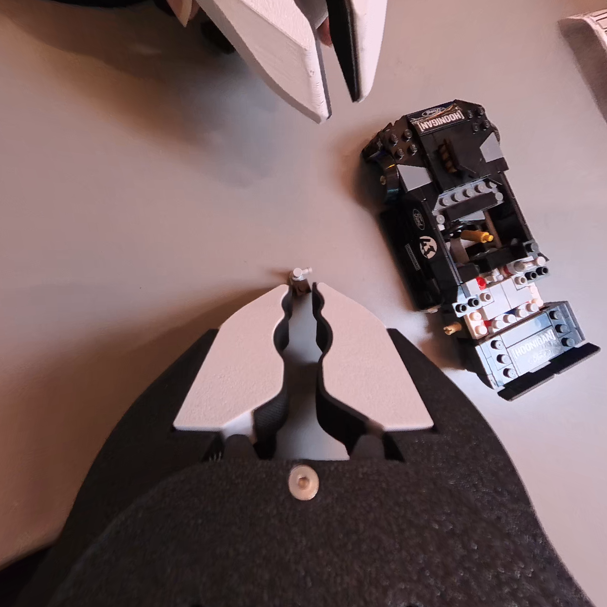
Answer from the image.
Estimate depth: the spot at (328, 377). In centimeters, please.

~7.6 cm

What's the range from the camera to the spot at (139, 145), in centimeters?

~14.5 cm

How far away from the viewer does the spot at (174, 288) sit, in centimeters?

~14.1 cm

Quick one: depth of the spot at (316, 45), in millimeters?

~81 mm

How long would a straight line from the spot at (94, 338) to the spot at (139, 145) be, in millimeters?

~110 mm

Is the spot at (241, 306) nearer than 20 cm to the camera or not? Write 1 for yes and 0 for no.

1

